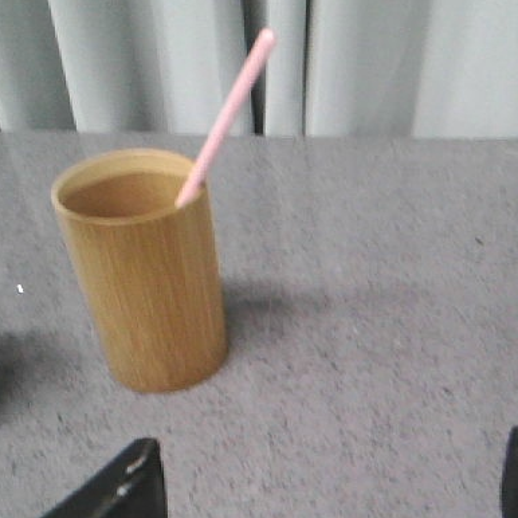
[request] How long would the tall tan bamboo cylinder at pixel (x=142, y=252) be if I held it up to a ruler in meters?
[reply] about 0.148 metres
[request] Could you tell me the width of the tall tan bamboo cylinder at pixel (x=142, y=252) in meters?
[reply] about 0.077 metres
